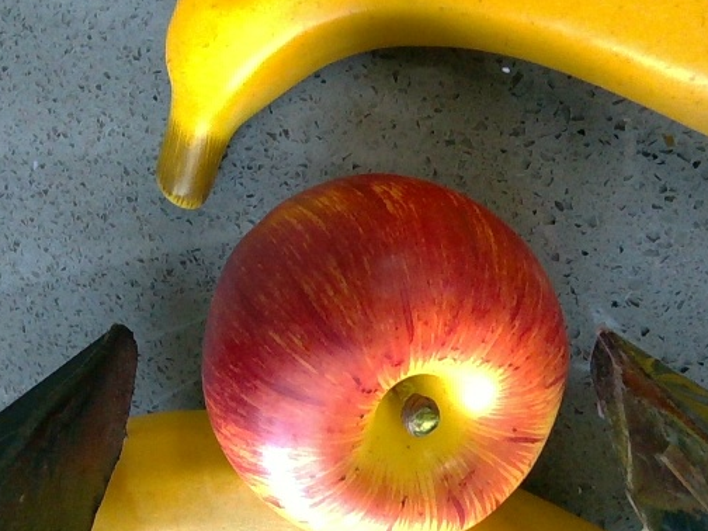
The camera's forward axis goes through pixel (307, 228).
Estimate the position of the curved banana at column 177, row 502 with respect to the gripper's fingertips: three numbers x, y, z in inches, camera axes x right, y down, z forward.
(-1.7, 2.0, 1.8)
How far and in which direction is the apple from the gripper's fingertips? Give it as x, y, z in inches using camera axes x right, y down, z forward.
(0.2, 0.0, -0.5)
